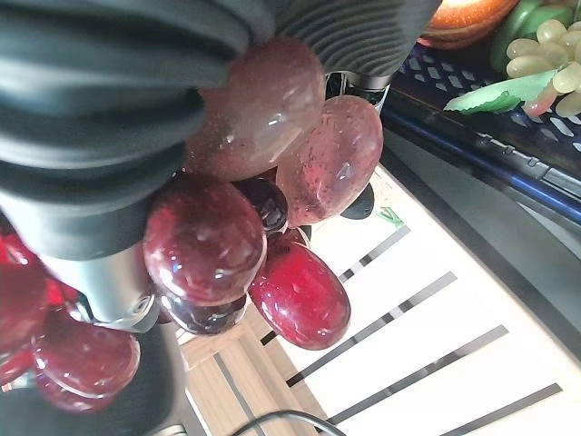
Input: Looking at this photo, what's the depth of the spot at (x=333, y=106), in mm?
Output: ~95 mm.
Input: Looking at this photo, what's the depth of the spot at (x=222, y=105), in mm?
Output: ~67 mm.
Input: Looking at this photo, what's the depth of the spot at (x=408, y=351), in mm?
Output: ~361 mm.
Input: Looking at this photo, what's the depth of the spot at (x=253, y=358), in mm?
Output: ~456 mm.
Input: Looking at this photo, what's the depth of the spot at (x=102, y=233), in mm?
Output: ~52 mm.
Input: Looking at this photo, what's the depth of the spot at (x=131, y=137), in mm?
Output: ~45 mm.
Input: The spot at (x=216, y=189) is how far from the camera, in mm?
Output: ~64 mm.
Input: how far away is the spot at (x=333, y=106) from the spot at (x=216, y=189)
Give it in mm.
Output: ~56 mm.
